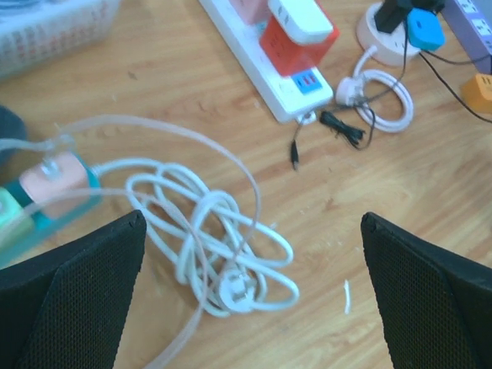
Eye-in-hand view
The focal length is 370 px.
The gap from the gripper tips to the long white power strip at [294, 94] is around 31 centimetres.
